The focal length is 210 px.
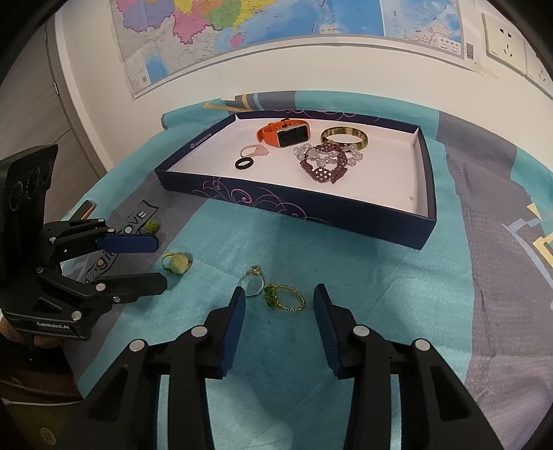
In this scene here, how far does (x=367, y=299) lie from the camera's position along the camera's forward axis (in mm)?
119

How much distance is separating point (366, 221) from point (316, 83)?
1.020 feet

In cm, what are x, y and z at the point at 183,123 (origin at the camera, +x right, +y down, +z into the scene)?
(-25.9, -31.7, 47.5)

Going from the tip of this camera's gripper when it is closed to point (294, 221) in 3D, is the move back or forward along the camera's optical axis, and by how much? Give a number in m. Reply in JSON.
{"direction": "forward", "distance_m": 0.041}

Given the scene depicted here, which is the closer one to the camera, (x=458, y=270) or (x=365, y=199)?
(x=458, y=270)

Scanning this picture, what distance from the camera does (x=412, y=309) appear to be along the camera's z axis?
0.349 feet

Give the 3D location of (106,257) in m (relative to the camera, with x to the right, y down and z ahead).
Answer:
(-0.199, 0.020, 0.185)

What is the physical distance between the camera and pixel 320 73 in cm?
28.1

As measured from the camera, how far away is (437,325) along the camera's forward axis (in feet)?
0.312

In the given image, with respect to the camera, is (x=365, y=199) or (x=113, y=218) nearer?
(x=365, y=199)

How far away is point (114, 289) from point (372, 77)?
418mm

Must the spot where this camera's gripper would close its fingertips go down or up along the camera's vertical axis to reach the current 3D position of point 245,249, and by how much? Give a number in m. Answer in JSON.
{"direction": "up", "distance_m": 0.029}

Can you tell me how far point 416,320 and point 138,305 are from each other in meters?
0.204

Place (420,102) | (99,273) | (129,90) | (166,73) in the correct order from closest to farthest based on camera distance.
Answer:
(99,273) < (420,102) < (166,73) < (129,90)

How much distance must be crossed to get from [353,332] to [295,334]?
0.047 meters

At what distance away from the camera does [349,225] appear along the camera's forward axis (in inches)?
5.90

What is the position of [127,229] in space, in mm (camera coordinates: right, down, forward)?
(-183, -12, 210)

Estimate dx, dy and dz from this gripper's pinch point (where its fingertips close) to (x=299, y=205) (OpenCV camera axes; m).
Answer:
(0.015, -0.062, 0.030)

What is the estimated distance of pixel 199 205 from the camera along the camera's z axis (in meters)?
0.210

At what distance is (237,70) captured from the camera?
0.336 m

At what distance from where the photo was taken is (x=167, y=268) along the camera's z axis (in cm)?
15.8

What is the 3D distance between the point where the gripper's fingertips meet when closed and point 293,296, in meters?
0.009

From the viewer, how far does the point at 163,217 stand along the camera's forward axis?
0.210 meters

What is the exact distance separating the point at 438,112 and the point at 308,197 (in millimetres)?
298

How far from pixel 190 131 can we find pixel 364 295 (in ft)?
1.569

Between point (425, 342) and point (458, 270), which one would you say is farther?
point (458, 270)

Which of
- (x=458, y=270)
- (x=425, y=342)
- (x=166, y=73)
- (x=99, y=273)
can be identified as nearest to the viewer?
(x=425, y=342)
